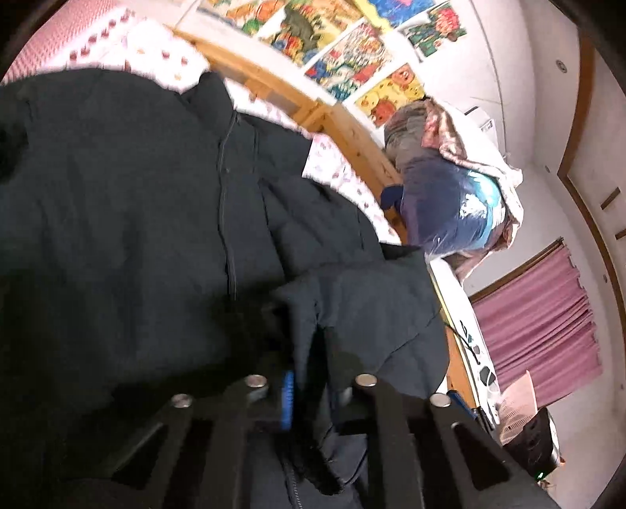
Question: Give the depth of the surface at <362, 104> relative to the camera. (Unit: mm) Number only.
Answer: 1039

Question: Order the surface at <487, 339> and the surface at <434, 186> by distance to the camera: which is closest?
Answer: surface at <434, 186>

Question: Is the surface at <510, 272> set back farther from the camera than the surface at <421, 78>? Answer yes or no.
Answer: Yes

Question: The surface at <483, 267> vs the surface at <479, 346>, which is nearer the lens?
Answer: surface at <479, 346>

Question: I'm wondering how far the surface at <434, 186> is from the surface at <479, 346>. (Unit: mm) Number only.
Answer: 528

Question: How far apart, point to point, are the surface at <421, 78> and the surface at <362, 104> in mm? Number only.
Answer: 370

